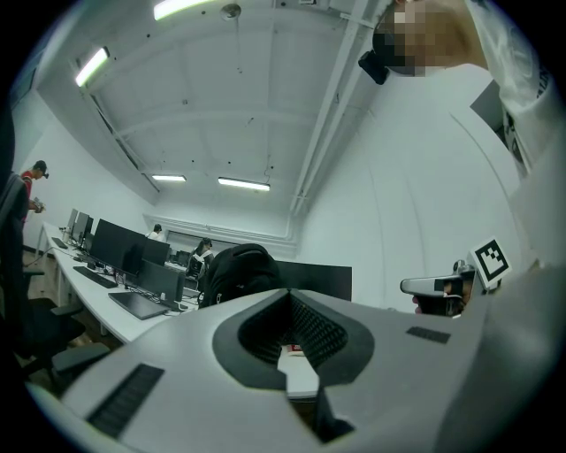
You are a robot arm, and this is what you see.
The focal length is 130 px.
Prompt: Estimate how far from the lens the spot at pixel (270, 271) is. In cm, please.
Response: 51 cm

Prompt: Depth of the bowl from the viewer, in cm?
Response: no bowl in view

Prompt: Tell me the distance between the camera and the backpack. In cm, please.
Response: 44 cm

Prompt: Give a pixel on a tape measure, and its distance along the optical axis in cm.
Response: not found

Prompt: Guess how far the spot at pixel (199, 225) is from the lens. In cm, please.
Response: 329 cm

